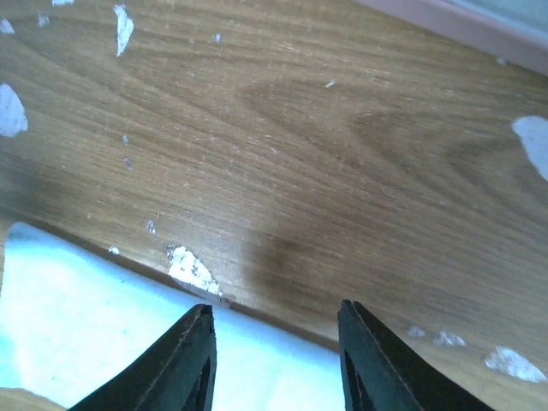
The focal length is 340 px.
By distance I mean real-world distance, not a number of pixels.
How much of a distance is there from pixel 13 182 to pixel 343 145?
0.12m

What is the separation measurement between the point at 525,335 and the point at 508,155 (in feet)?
0.19

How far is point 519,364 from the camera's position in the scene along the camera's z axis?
0.11 meters

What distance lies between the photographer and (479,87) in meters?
0.10

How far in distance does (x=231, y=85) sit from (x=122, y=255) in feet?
0.24

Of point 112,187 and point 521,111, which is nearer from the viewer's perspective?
point 521,111

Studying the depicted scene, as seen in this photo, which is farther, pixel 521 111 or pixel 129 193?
pixel 129 193

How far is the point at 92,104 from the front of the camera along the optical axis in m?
0.12

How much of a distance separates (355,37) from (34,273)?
0.474 ft

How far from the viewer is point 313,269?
0.371ft

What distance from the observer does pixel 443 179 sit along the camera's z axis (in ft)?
0.34

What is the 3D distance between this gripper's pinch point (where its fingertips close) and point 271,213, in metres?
0.04

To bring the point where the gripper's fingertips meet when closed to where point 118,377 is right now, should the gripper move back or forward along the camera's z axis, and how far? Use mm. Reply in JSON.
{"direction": "back", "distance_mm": 38}

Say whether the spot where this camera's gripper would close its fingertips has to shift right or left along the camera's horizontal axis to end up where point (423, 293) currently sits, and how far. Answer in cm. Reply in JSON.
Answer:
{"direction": "right", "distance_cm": 4.8}

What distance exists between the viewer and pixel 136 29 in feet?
0.36

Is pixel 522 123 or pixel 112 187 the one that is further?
pixel 112 187

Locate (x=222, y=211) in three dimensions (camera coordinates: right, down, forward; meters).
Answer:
(-0.018, 0.001, 0.115)

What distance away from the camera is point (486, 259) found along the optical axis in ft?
0.34

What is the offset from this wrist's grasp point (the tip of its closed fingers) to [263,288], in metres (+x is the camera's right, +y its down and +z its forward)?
(-0.005, -0.005, 0.021)

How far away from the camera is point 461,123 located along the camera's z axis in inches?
3.94

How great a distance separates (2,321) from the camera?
135mm

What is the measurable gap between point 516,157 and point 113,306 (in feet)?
0.48

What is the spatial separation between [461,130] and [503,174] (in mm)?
18

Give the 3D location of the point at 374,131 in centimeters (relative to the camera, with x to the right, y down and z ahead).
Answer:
(3.1, -2.3, 10.4)

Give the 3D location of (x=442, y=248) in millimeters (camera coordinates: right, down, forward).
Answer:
(53, 13, 106)
